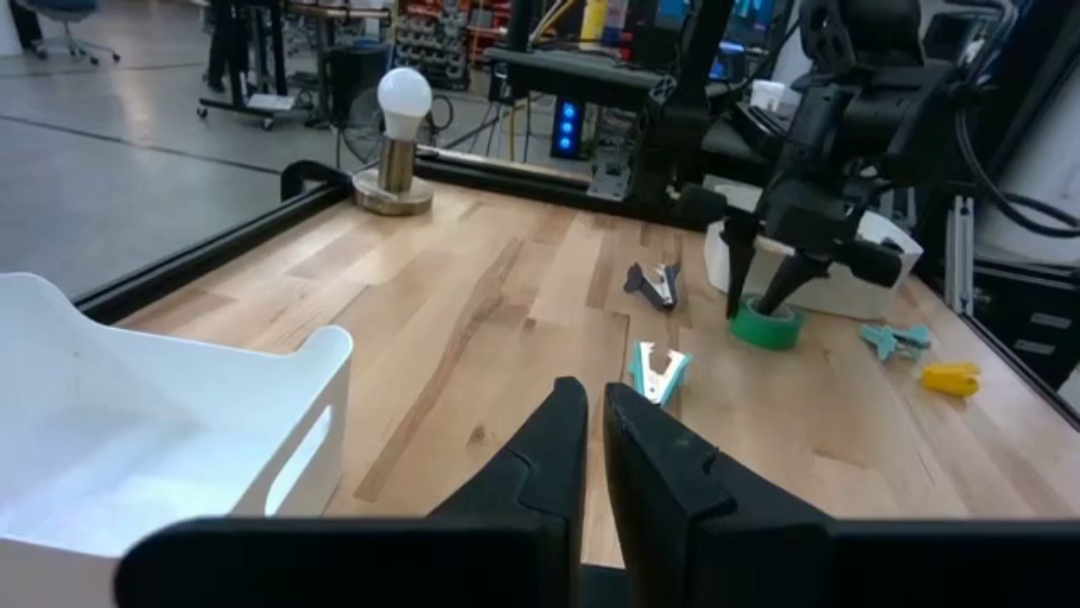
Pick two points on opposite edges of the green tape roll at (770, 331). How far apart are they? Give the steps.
Actual span ~ 5.6 cm
Edges: (737, 313), (797, 335)
Span in pixels = sqrt((797 - 737)**2 + (335 - 313)**2) = 64 px
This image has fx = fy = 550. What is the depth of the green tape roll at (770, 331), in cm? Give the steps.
Distance = focal length * actual span / span in pixels = 550 * 5.6 / 64 = 48.1 cm
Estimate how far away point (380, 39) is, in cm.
332.5
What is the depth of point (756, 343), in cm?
49.9
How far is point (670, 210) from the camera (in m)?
0.759
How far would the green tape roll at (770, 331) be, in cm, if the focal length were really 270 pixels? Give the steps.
Distance = focal length * actual span / span in pixels = 270 * 5.6 / 64 = 23.6 cm
